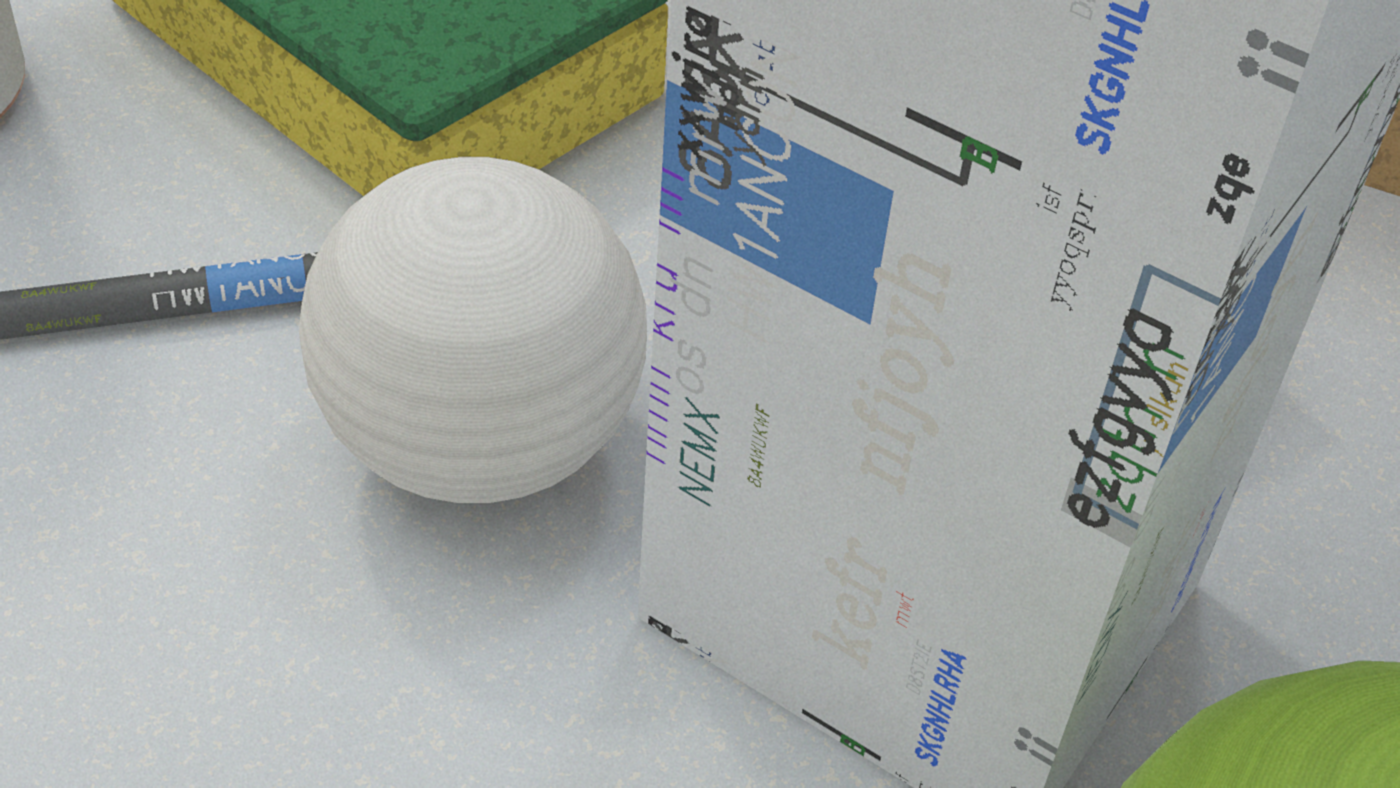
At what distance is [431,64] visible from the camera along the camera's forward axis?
35.8cm

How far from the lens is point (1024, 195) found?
208 millimetres

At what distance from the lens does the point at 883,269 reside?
22.8 cm

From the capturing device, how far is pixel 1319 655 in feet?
1.03

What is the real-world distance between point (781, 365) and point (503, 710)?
84 millimetres

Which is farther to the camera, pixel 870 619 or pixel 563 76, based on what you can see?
pixel 563 76

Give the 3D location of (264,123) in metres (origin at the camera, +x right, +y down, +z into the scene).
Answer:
(-0.089, -0.055, 0.390)

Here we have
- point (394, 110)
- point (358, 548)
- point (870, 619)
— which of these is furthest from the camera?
point (394, 110)

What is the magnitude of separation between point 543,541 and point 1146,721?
0.10 meters

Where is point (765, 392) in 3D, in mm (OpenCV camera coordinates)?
(9, 0, 256)

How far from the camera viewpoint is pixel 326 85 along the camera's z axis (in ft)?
1.19

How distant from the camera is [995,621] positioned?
0.26m

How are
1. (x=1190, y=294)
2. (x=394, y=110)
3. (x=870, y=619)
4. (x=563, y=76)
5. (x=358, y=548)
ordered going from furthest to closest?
(x=563, y=76)
(x=394, y=110)
(x=358, y=548)
(x=870, y=619)
(x=1190, y=294)

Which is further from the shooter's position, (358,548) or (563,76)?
(563,76)

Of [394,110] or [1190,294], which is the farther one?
[394,110]

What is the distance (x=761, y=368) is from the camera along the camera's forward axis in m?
0.25

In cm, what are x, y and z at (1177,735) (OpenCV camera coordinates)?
(6.0, 4.3, 24.2)

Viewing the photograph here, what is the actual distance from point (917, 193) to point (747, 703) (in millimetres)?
113

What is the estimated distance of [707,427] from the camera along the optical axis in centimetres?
26.8

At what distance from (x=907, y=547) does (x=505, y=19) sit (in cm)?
15.8

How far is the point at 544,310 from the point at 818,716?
76 mm

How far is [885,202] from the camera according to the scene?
221mm

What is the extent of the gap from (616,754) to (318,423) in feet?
0.28
